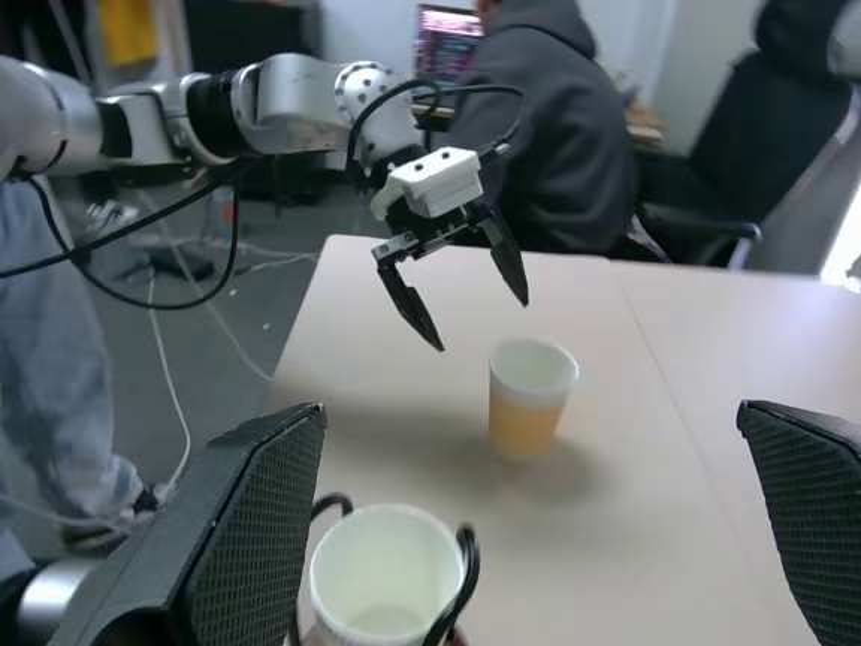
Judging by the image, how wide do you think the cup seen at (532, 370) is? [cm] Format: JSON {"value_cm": 5.9}
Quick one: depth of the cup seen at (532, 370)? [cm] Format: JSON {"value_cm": 46.9}
